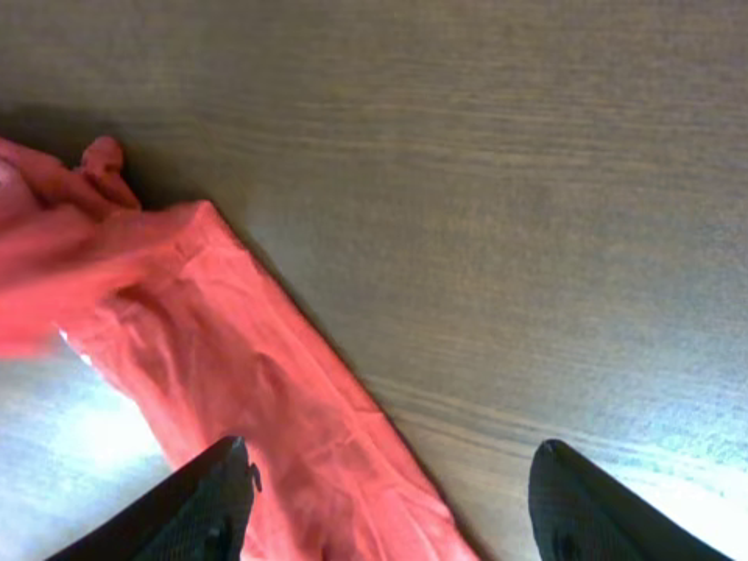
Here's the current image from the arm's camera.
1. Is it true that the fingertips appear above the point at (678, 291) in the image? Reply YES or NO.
NO
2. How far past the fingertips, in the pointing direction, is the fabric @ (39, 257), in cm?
Approximately 21.2 cm
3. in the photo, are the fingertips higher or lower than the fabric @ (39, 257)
Lower
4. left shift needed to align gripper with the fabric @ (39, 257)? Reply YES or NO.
YES
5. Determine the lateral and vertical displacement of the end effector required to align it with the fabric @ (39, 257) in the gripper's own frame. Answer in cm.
Left 21.6 cm / down 4.5 cm
